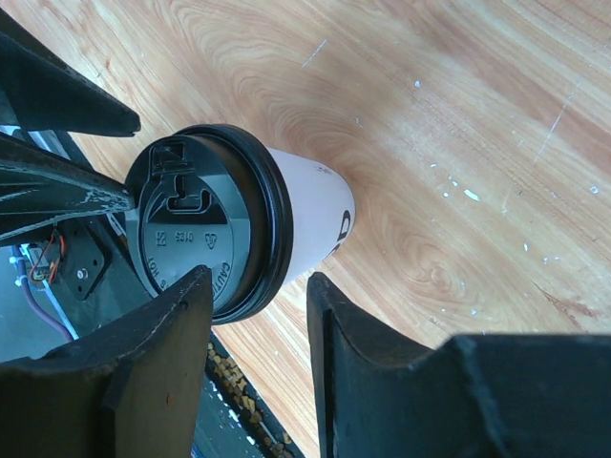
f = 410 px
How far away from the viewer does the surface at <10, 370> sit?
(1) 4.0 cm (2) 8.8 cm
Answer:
1
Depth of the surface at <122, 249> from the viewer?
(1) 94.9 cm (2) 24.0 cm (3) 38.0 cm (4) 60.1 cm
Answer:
3
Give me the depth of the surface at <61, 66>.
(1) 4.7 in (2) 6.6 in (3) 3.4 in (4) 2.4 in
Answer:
2
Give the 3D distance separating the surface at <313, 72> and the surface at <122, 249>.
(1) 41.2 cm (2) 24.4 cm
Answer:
2
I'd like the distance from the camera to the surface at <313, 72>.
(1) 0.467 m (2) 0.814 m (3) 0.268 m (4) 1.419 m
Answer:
3
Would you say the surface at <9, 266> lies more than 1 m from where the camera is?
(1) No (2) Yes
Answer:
1
